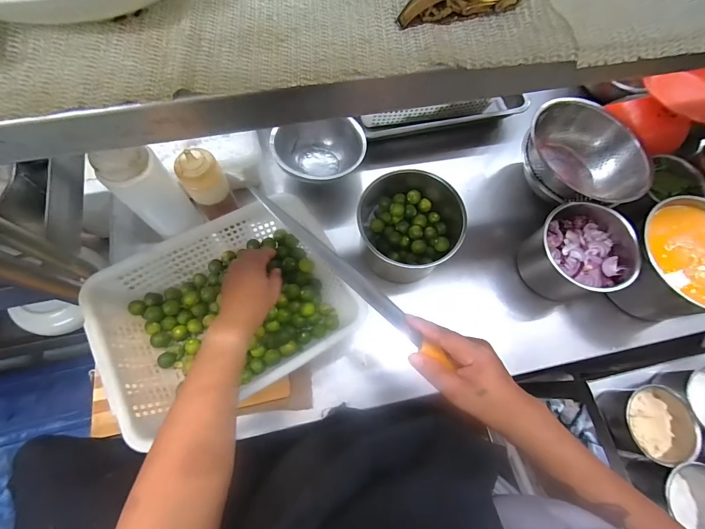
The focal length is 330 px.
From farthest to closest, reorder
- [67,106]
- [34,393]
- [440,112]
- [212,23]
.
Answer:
1. [34,393]
2. [440,112]
3. [212,23]
4. [67,106]

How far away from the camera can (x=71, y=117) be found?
0.733 ft

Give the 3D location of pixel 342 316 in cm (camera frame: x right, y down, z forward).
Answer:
(-1.7, 9.0, 56.5)

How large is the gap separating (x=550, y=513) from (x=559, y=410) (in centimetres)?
102.8

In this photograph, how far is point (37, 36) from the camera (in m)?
0.242

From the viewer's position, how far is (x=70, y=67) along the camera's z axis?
9.19 inches

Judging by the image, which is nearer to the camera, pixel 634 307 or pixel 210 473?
pixel 210 473

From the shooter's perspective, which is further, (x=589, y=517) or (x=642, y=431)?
(x=642, y=431)

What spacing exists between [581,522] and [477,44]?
0.364 meters

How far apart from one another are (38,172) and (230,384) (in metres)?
0.507

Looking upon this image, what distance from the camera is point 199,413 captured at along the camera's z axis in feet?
1.107

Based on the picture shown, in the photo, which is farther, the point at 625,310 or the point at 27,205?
the point at 625,310

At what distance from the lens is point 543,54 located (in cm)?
26.2

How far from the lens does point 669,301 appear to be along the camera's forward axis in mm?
535

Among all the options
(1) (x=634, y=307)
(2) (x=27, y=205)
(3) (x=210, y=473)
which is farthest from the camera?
(1) (x=634, y=307)

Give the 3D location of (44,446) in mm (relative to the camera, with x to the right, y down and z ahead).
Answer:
(-399, 236, 421)

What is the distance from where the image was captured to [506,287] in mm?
643

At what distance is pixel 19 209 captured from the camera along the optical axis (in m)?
0.520

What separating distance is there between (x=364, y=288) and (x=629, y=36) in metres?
0.303

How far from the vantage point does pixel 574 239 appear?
58.3cm

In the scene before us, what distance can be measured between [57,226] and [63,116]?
42.0cm

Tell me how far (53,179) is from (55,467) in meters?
0.432

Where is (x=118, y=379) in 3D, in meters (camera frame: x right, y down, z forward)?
(-0.307, 0.152, 0.430)
